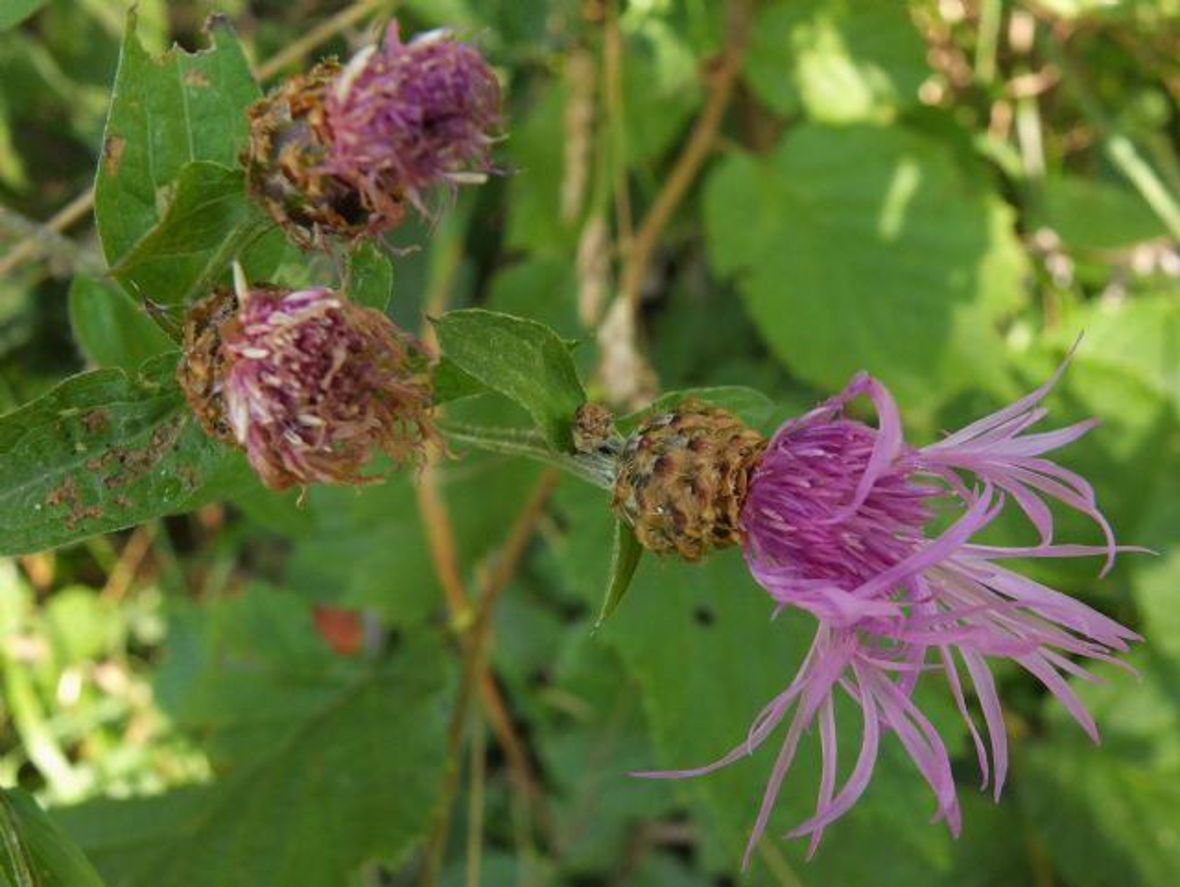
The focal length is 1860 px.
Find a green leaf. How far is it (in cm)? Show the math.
Location: (869, 259)
Edges: (714, 174), (1002, 343)
Apparent span = √((1002 - 714)² + (343 - 174)²) = 334 px
Physical span ≈ 4.3 cm
Distance from the camera = focal length × physical span / apparent span = 1860 × 4.3 / 334 = 23.9 cm
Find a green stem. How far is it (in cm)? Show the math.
Location: (531, 450)
Edges: (439, 423), (613, 474)
Apparent span = √((613 - 439)² + (474 - 423)²) = 181 px
Physical span ≈ 1.5 cm
Distance from the camera = focal length × physical span / apparent span = 1860 × 1.5 / 181 = 15.4 cm
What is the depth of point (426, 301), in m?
0.24
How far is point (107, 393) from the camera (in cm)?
14.4
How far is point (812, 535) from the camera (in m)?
0.14
